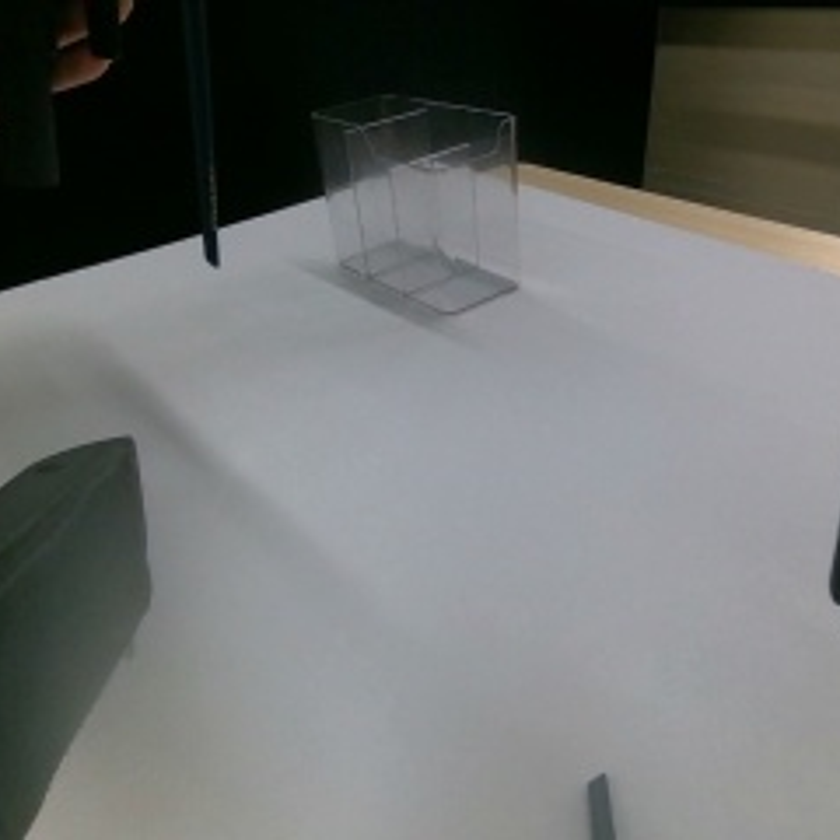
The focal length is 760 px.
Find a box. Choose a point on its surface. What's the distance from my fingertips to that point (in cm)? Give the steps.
Where the fingertips would meet: at (482, 463), depth ≈ 11.2 cm
Box: at (418, 201), depth ≈ 41.6 cm
Ahead = object depth - fingertip depth = 41.6 - 11.2 = 30.4 cm
Right of the fingertips ≈ -1.1 cm
Down from the fingertips ≈ -12.6 cm
Straight-line distance = √(ahead² + right² + down²) = √(30.4² + (-1.1)² + (-12.6)²) = 32.9 cm
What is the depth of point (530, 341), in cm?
40.8
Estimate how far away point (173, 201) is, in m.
1.14
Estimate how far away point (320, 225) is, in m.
0.60
